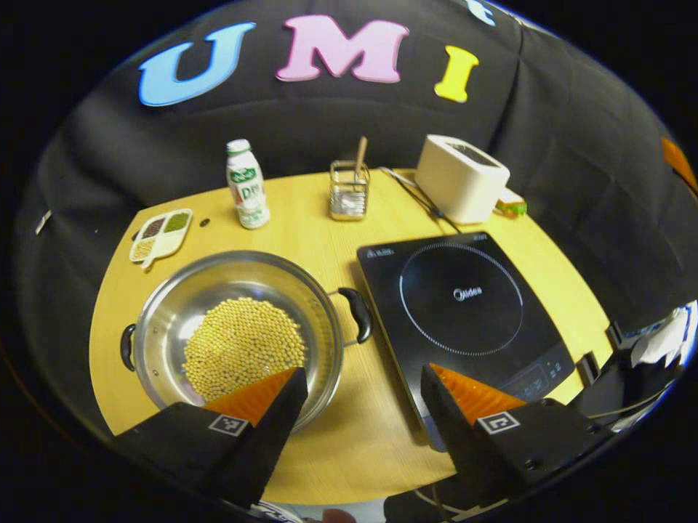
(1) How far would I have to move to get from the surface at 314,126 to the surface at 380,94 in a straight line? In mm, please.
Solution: 230 millimetres
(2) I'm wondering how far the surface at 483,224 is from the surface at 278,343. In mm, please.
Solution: 509 millimetres
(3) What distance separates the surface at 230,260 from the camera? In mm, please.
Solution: 298 millimetres
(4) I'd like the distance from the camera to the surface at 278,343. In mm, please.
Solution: 290 millimetres
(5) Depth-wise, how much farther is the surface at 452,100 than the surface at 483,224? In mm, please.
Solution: 88 millimetres
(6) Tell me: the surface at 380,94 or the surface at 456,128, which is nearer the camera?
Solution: The surface at 380,94
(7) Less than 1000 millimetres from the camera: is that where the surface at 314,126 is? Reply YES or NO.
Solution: YES
